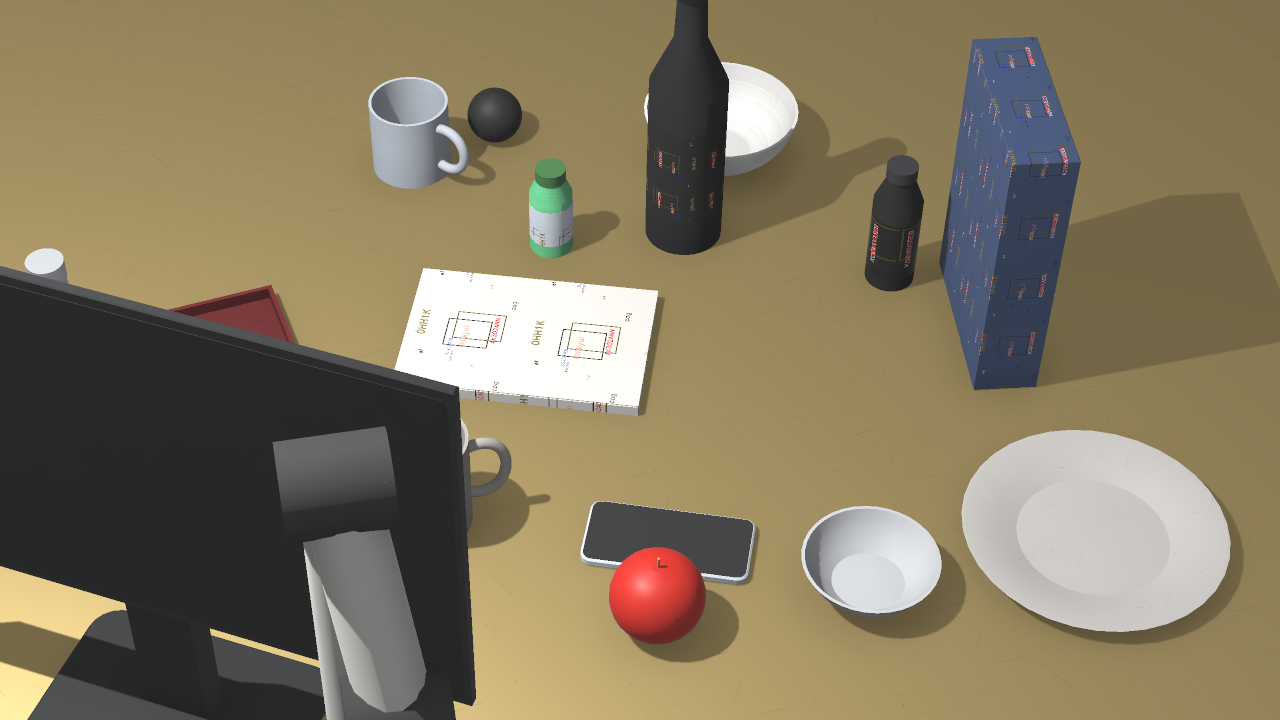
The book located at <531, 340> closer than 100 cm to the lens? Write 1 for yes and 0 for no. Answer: 0
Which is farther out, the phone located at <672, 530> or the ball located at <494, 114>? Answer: the ball
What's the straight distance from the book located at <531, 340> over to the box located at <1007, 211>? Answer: approximately 47 cm
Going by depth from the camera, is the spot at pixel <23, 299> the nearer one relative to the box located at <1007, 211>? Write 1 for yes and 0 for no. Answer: 1
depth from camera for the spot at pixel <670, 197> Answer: approximately 219 cm
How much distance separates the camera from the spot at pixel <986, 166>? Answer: approximately 201 cm
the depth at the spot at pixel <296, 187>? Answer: approximately 230 cm
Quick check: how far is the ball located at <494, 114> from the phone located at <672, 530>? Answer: approximately 56 cm
